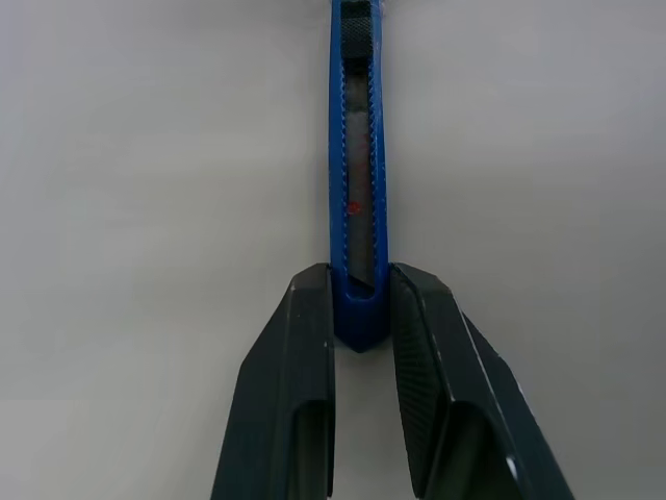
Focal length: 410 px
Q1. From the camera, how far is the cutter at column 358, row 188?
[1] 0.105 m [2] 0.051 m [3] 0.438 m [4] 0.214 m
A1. [1] 0.105 m

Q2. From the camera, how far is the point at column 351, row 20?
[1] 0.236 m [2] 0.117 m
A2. [2] 0.117 m

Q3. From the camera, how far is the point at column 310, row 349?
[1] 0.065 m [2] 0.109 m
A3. [1] 0.065 m

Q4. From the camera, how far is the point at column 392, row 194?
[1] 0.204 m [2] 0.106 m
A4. [2] 0.106 m

